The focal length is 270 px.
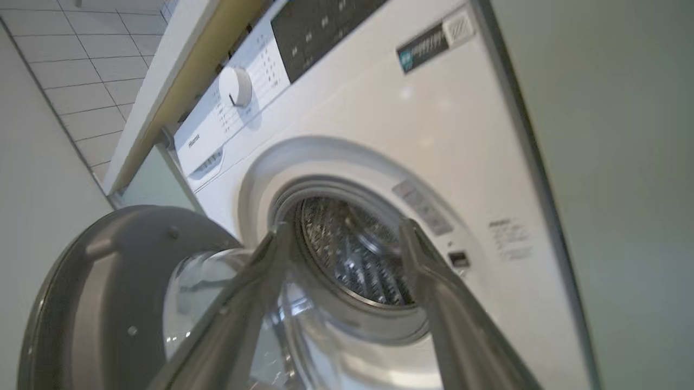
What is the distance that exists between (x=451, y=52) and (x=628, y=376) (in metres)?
0.37

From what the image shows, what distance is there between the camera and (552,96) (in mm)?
195

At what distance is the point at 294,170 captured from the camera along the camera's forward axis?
0.40m

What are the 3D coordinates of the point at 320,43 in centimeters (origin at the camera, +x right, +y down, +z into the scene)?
(-2.7, -15.8, 27.7)

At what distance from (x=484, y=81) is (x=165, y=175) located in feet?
2.17

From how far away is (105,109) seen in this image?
0.83 meters

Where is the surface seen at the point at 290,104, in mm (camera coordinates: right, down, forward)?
(-70, -112, 333)

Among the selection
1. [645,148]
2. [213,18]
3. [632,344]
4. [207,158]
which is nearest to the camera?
[645,148]

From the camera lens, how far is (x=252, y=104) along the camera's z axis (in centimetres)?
36.9

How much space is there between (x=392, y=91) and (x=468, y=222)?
0.509 feet

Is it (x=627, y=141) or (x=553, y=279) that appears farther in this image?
(x=553, y=279)

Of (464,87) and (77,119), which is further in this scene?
(77,119)

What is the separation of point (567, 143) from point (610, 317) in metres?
0.18

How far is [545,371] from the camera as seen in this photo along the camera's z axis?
304mm

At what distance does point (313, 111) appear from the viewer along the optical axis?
318 mm

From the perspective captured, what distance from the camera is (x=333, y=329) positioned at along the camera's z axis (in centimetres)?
53.4

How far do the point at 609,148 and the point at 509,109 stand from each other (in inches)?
2.97

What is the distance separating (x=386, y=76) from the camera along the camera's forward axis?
0.828ft

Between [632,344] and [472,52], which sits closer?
[472,52]

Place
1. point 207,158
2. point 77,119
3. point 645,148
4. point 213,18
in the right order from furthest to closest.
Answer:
1. point 77,119
2. point 207,158
3. point 213,18
4. point 645,148

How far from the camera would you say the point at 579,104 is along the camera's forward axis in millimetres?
188

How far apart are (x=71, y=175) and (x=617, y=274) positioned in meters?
1.16

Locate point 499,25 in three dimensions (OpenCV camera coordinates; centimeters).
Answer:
(11.3, -12.5, 19.3)
